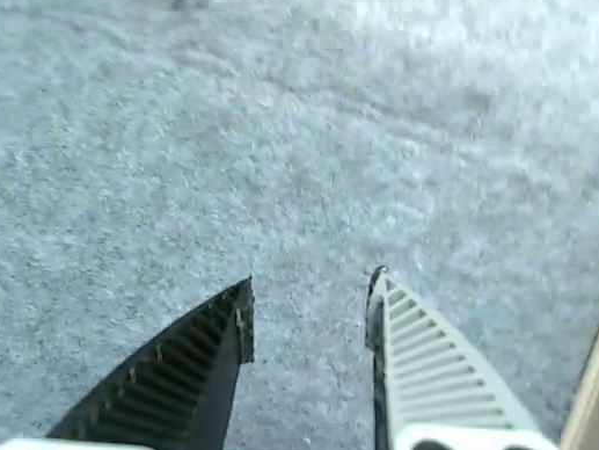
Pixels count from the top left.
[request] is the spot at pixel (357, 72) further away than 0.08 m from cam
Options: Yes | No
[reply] Yes
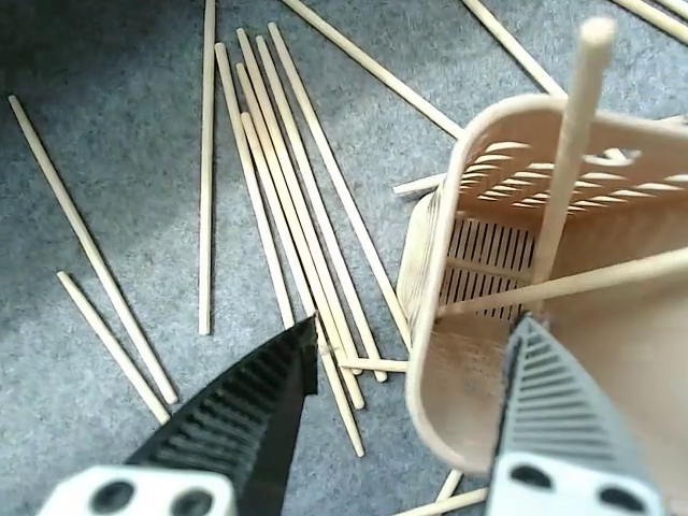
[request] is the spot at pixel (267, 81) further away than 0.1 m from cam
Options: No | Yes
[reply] Yes
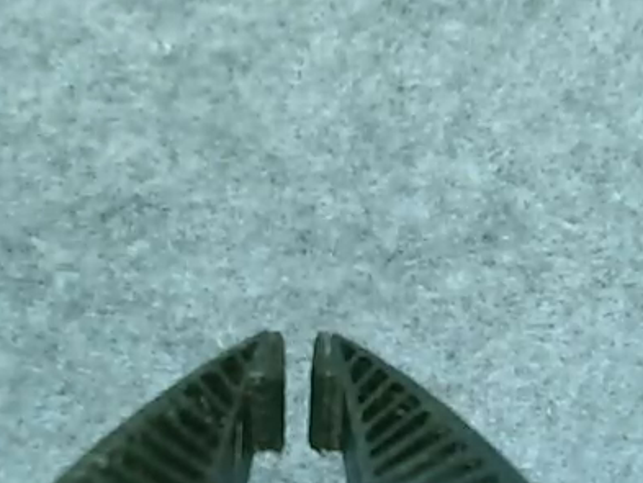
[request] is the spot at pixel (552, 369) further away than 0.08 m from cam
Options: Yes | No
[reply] Yes
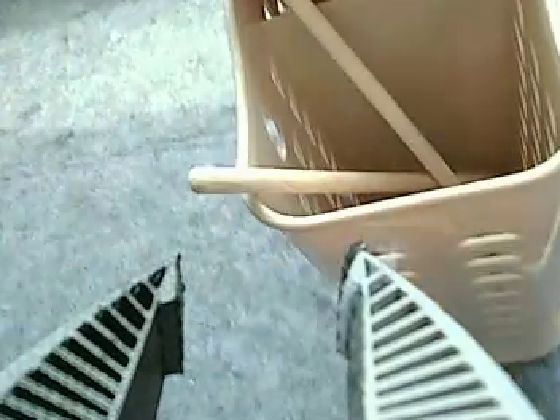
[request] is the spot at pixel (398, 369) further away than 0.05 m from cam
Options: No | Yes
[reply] Yes
